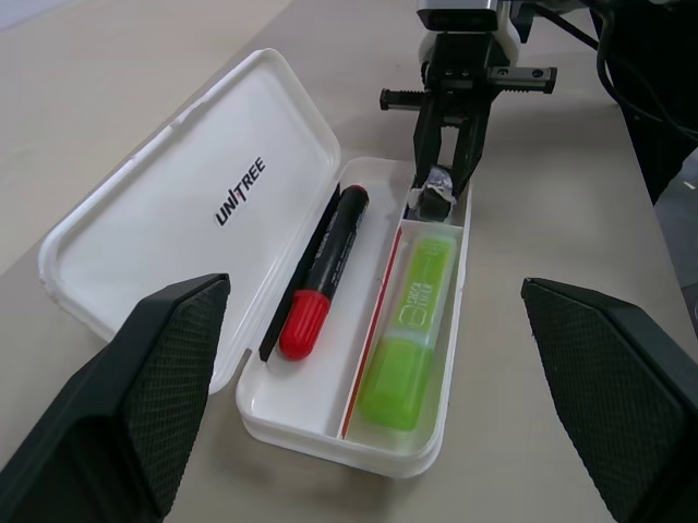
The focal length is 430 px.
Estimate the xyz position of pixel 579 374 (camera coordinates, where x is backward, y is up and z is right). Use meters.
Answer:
(-0.078, -0.021, 0.042)

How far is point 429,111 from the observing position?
10.91 inches

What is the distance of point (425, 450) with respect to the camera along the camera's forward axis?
0.16m

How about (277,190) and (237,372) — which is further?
(277,190)

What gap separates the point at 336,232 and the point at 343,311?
0.05m

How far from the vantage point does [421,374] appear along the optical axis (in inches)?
7.53

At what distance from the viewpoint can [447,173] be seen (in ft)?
0.86

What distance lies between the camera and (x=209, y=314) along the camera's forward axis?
90 mm

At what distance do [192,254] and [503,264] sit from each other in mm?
171

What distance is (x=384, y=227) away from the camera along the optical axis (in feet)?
0.90

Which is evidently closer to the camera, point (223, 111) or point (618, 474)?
point (618, 474)

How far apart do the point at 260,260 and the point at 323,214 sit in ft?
0.19

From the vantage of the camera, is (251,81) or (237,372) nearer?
(237,372)

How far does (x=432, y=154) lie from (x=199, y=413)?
9.11 inches

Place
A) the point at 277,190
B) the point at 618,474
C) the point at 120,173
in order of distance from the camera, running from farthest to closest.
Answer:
the point at 277,190 → the point at 120,173 → the point at 618,474

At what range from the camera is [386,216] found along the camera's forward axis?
28.1cm

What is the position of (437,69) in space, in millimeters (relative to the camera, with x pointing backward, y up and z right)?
(-265, 120, 55)

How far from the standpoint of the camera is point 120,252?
16.5 cm

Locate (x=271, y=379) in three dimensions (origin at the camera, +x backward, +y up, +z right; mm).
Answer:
(-203, -55, -37)

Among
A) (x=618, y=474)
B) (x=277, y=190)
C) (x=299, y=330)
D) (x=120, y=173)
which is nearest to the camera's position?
(x=618, y=474)

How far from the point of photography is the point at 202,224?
201mm

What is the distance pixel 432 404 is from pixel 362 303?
2.63 inches

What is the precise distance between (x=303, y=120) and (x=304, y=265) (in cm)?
10.5
